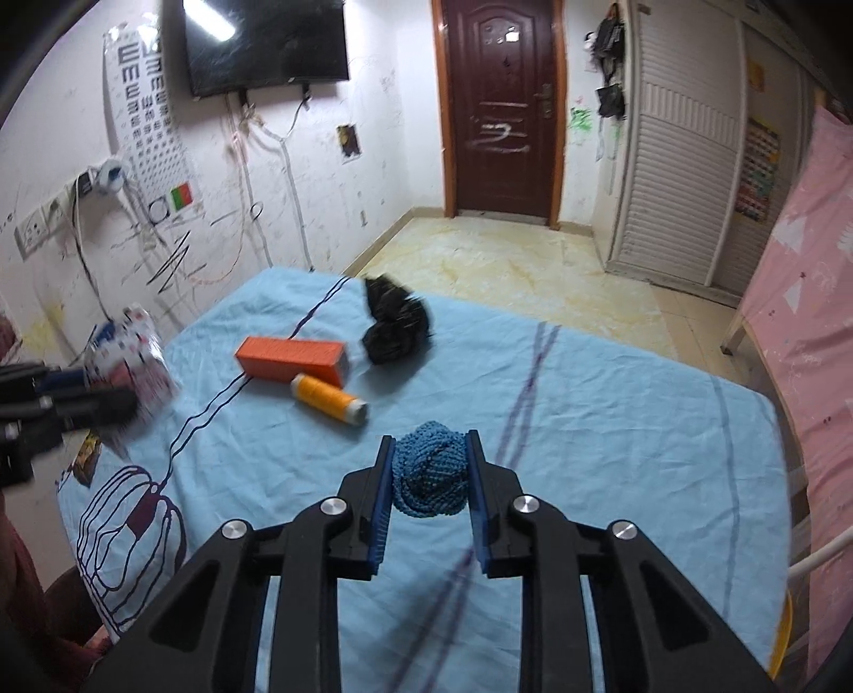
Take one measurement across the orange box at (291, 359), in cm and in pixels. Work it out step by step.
Physical span ≈ 3.0 cm
Opposite edges: (290, 381), (293, 339)
Span in pixels = sqrt((293 - 290)^2 + (381 - 339)^2) = 42 px
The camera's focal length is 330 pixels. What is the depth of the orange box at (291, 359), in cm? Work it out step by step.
Depth = focal length * physical span / span in pixels = 330 * 3.0 / 42 = 23.6 cm
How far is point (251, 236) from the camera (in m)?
1.03
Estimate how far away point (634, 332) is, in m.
1.37
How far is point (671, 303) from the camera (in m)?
1.54
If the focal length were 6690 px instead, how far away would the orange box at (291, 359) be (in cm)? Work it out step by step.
Depth = focal length * physical span / span in pixels = 6690 * 3.0 / 42 = 477.9 cm
